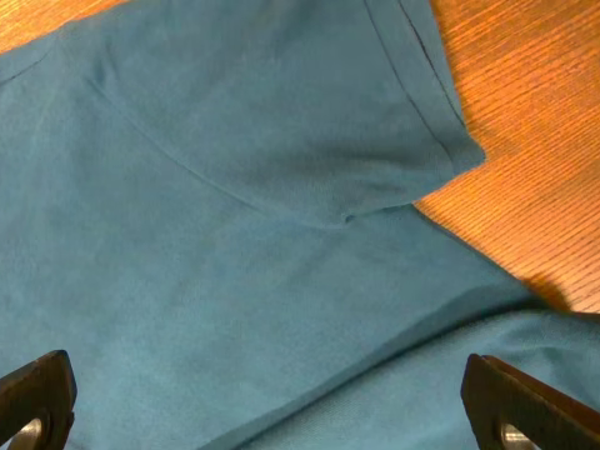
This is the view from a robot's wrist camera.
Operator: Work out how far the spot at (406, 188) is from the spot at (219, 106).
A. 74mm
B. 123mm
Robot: B.
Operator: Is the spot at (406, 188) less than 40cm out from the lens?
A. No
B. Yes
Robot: B.
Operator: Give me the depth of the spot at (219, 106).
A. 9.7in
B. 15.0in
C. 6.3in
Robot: A.
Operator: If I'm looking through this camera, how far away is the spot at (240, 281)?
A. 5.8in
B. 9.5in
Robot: B.
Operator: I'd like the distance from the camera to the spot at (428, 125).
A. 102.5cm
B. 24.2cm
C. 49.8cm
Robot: B.
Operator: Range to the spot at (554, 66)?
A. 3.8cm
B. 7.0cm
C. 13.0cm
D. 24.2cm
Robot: D.
